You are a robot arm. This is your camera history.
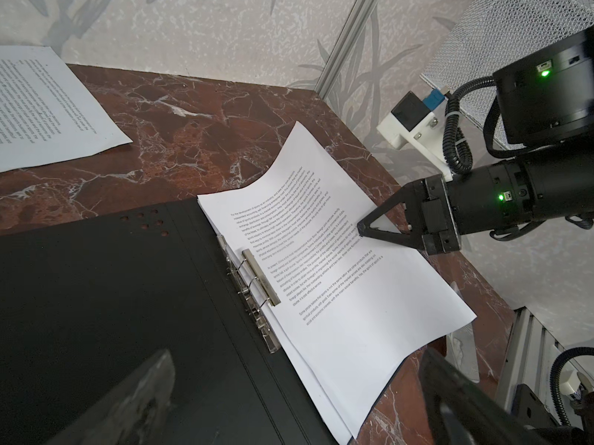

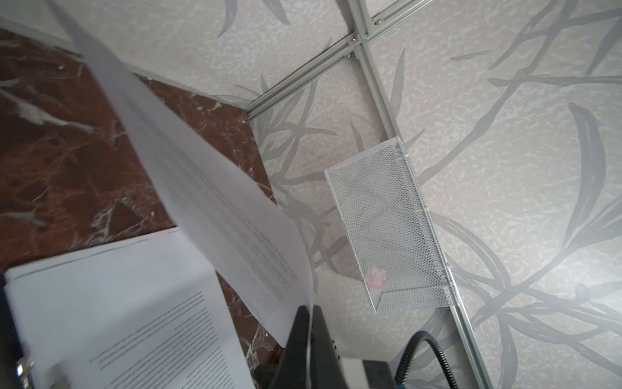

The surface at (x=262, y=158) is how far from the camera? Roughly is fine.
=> 28 inches
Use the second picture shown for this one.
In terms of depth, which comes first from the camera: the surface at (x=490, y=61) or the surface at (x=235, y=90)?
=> the surface at (x=490, y=61)
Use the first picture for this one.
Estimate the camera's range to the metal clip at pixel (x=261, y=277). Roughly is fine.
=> 11 inches
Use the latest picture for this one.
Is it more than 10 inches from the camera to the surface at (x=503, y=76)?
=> yes
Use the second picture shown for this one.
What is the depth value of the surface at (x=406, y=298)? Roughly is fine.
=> 21 inches
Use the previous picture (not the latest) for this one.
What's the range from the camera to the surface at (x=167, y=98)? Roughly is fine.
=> 16 inches
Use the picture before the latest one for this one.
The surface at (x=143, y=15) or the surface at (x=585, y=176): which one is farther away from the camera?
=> the surface at (x=143, y=15)
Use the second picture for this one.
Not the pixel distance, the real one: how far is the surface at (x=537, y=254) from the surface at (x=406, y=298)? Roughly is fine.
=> 11 inches
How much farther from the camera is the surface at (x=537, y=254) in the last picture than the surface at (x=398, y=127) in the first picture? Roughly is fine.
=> 9 inches
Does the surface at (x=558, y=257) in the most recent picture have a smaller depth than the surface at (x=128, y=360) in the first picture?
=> no
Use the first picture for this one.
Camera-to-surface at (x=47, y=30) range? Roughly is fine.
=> 14 inches
